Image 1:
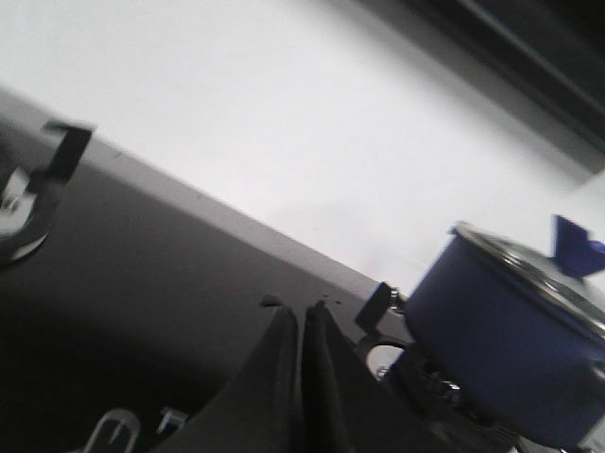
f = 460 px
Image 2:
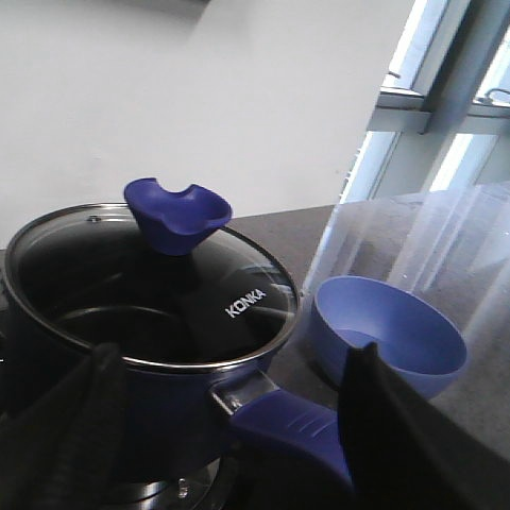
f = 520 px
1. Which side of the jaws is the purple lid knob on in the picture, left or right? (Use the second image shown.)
left
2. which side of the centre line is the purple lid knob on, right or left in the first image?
right
